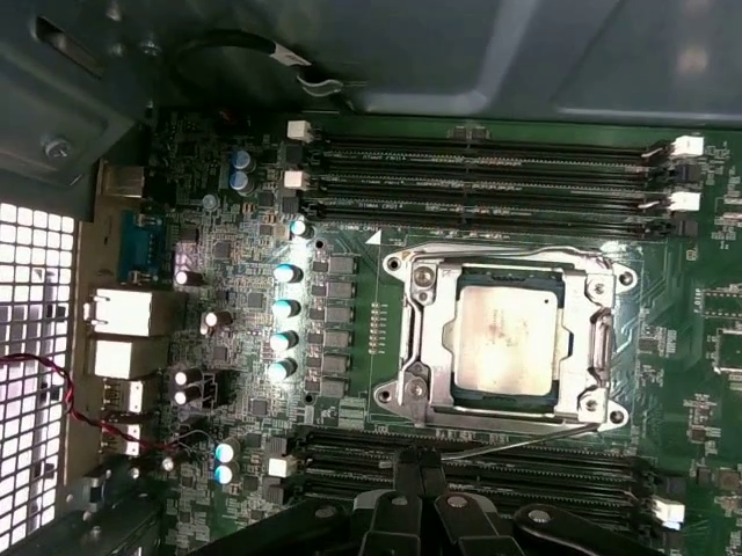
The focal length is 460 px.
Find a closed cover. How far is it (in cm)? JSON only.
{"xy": [423, 337], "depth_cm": 18.6}
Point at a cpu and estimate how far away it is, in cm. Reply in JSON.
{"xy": [511, 337], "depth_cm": 18.0}
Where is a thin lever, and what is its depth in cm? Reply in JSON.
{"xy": [523, 441], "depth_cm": 18.6}
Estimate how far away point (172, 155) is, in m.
0.20
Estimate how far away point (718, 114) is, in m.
0.17
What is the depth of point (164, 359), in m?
0.20
